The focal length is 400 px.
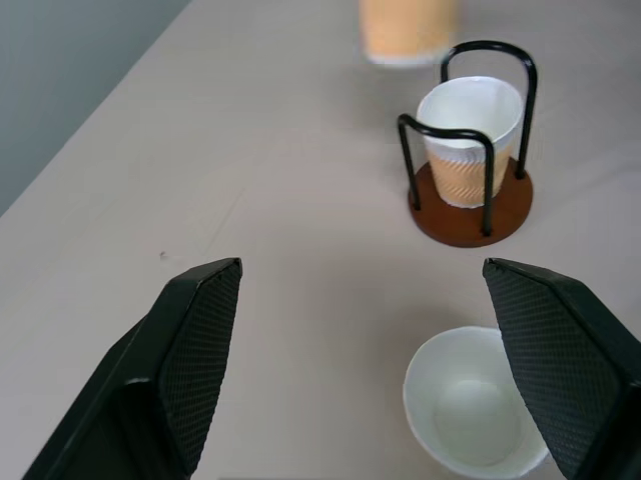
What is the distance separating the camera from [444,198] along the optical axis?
1.158 feet

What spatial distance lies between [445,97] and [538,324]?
259 millimetres

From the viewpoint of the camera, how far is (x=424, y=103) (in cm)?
29.5

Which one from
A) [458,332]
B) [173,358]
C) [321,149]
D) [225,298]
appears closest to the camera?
[173,358]

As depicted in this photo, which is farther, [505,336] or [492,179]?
[492,179]

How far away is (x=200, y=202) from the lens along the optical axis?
481 mm

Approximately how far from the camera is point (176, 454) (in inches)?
2.58

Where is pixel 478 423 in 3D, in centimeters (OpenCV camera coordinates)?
(10.5, 12.2, 26.2)

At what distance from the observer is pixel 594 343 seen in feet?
0.21

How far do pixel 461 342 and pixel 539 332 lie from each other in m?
0.16

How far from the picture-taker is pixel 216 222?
45.4 centimetres

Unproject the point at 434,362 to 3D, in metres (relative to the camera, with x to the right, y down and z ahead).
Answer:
(0.070, 0.075, 0.242)

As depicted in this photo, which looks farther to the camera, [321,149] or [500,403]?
[321,149]

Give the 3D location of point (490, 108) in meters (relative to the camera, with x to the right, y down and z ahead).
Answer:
(0.126, -0.099, 0.290)

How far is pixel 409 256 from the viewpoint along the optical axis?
351 mm

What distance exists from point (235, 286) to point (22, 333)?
519 millimetres

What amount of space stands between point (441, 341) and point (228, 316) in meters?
0.17

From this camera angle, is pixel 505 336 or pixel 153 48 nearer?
pixel 505 336

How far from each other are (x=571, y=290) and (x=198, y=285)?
0.07m

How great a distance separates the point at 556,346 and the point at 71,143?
2.563 ft

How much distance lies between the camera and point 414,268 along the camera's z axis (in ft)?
1.13

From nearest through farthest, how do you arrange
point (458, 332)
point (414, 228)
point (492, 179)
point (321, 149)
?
point (458, 332)
point (492, 179)
point (414, 228)
point (321, 149)

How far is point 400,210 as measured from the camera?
1.239 ft
